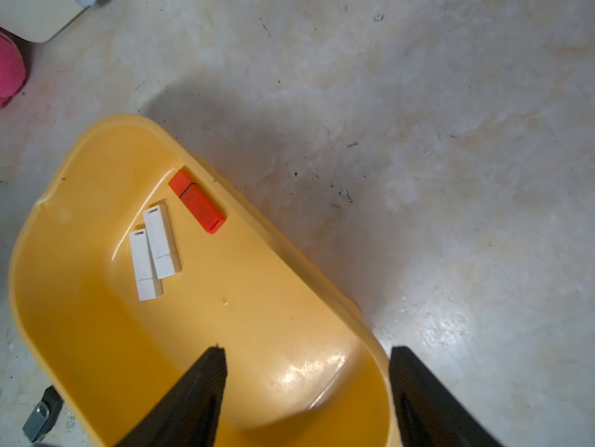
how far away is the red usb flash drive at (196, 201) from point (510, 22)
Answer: 24.8 cm
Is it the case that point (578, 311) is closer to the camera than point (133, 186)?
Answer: yes
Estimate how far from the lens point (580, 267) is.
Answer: 15.4 cm
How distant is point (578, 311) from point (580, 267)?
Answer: 2.5 cm
